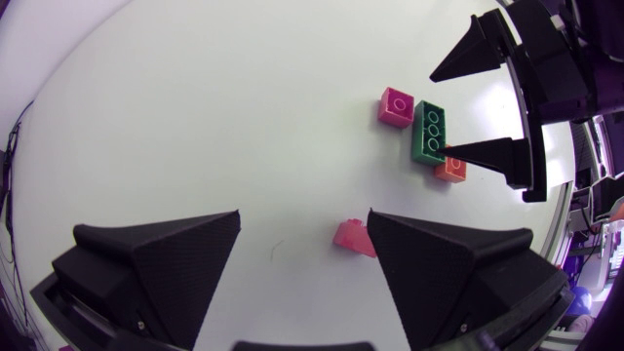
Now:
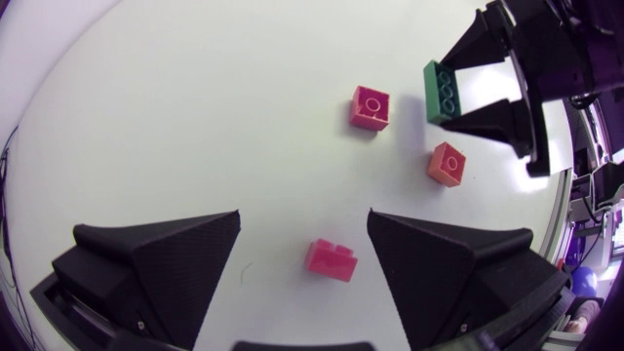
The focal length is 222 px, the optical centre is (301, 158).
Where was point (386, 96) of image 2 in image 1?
[411, 97]
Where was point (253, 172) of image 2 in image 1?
[291, 155]
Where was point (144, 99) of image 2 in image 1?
[181, 81]
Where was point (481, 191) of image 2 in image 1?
[485, 191]
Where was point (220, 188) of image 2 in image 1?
[258, 168]
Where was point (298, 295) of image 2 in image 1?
[324, 273]
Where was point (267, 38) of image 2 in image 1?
[304, 37]
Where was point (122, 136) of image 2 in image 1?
[155, 113]
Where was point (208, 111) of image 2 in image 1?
[248, 97]
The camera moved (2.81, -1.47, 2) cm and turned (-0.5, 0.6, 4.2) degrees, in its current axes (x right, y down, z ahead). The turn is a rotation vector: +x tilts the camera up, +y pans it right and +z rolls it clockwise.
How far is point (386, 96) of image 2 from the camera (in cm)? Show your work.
Same point in image 1: (411, 97)
Lens distortion: too large to triangulate
Depth: about 18.7 cm
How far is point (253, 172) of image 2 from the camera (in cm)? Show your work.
Same point in image 1: (291, 155)
Lens distortion: small
Corrected for the turn = (291, 155) rotated by (0.5, -0.6, -4.2) degrees = (288, 154)
Parallax in x = 288 - 253 = 35 px
Pixels from centre = 288 - 301 = -13 px
Depth = (focal length * move right - pixels from centre * move ahead) / parallax = (222 * 2.81 - (-13) * 2) / 35 = (623.82 - (-26)) / 35 = 649.82 / 35 = 18.6 cm
